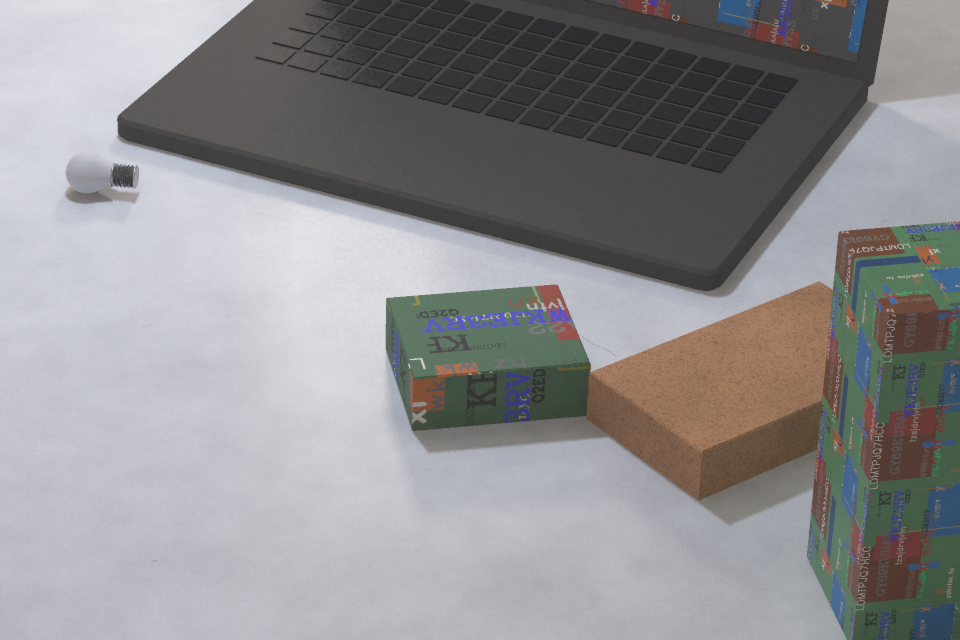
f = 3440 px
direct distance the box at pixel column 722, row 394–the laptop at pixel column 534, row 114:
1.0 ft
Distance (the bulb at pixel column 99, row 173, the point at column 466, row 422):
0.9 ft
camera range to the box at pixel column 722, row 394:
5.0 ft
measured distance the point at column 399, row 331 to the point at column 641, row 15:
1.2 ft
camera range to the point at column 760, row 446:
5.0 ft
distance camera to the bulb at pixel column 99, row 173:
5.6 ft
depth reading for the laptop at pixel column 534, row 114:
5.8 ft
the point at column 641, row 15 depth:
6.1 ft
